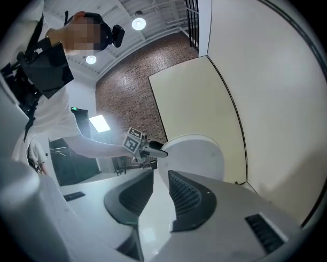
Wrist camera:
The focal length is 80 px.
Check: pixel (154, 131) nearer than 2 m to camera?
no
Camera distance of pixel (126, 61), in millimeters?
2960
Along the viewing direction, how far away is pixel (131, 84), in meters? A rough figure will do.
2.86
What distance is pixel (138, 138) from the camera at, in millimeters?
308
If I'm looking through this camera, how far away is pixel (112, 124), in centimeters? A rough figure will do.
315
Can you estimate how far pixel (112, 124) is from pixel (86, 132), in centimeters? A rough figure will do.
137
